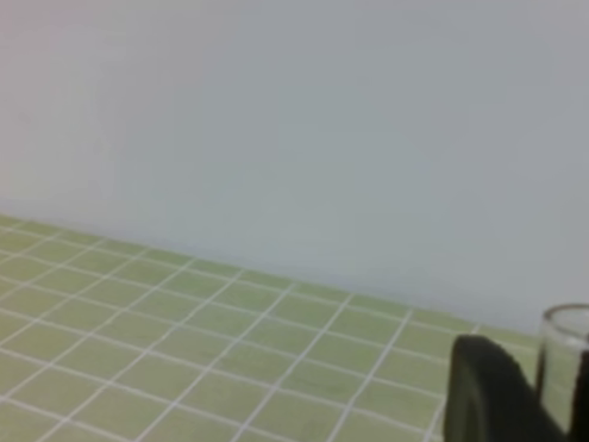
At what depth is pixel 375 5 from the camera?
0.49 meters

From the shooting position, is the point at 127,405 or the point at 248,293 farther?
the point at 248,293

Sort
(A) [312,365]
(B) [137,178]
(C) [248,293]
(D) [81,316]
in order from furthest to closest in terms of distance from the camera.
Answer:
1. (B) [137,178]
2. (C) [248,293]
3. (D) [81,316]
4. (A) [312,365]

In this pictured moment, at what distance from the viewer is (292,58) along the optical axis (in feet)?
1.73

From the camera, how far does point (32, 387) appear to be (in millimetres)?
437

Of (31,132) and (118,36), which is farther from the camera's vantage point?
(31,132)

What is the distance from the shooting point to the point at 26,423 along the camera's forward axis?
406mm

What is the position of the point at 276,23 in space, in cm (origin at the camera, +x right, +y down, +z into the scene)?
(-1.3, -14.1, 52.1)

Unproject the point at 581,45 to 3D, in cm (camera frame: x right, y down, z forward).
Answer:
(17.3, -10.6, 45.2)

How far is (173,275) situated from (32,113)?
0.20m

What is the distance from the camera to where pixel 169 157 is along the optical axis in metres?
0.60

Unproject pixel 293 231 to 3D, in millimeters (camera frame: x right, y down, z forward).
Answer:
(-1, 9, 578)

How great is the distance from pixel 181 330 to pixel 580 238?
277 mm

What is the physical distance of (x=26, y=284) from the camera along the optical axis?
563 millimetres

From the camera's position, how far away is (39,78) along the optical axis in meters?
0.62

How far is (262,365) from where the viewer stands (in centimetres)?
46.8

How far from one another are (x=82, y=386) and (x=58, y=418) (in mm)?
32

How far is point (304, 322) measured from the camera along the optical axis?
1.710 feet

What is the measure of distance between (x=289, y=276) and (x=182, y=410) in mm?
193

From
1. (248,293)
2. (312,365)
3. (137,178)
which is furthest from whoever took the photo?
(137,178)

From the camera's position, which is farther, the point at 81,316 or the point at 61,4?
the point at 61,4

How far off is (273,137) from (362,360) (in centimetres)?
18.4

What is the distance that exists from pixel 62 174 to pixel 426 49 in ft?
1.14
